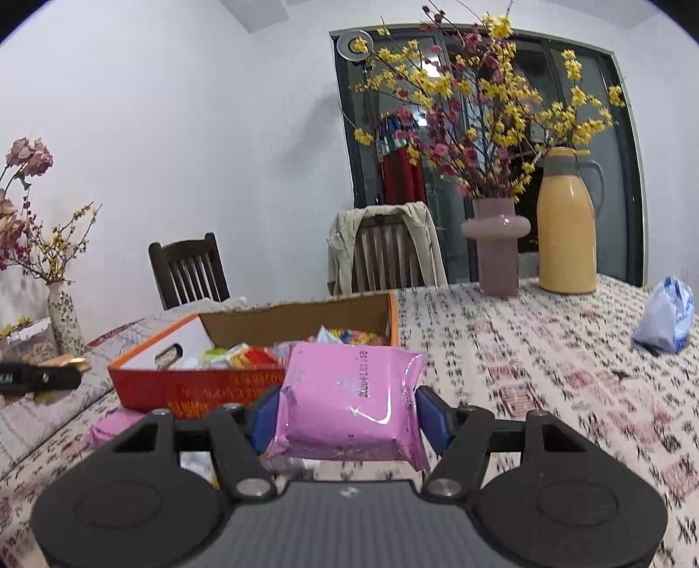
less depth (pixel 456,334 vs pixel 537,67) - Pixel 456,334
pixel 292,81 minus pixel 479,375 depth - 143 cm
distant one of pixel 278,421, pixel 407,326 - Pixel 407,326
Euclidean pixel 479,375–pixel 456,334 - 13 cm
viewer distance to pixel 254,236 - 183 cm
